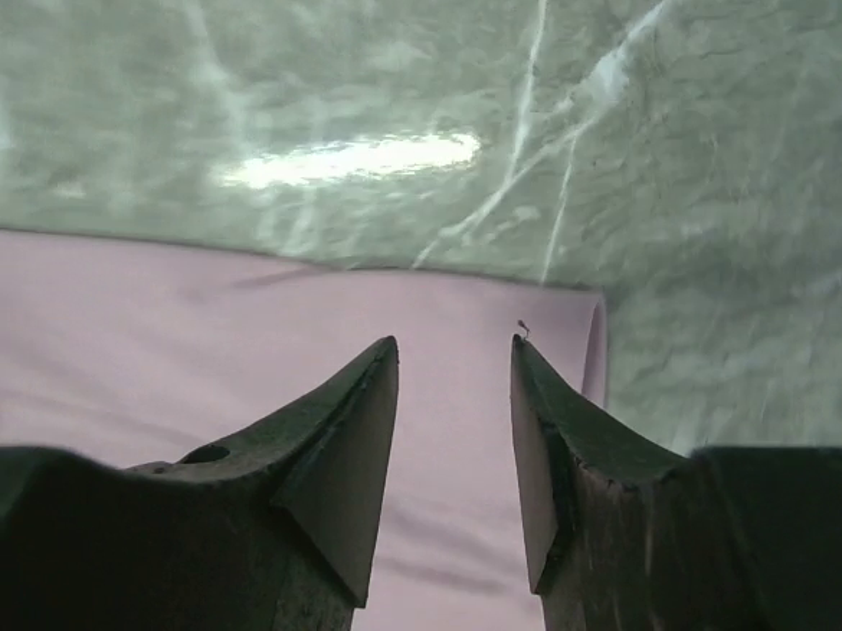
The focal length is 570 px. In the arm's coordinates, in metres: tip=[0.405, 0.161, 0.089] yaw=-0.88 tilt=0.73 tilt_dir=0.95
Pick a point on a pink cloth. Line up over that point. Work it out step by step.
Pink cloth: at (146, 350)
Where the gripper would land: (502, 298)
Error right in the picture ≈ -0.163 m
Error up in the picture ≈ -0.031 m
Picture right, in the arm's axes = (cos(yaw), sin(yaw)) = (cos(-0.88), sin(-0.88)) = (0.637, -0.771)
Picture up, in the arm's axes = (-sin(yaw), cos(yaw)) = (0.771, 0.637)
Move = error right * picture right + error up * picture up = -0.163 * (0.637, -0.771) + (-0.031) * (0.771, 0.637) = (-0.128, 0.106) m
Goal = tip + move = (0.405, 0.161) + (-0.128, 0.106) = (0.277, 0.267) m
Distance to move = sqrt((-0.128)^2 + 0.106^2) = 0.166 m
Lined up before moving (within 0.02 m)? 0.166 >= 0.02, so no
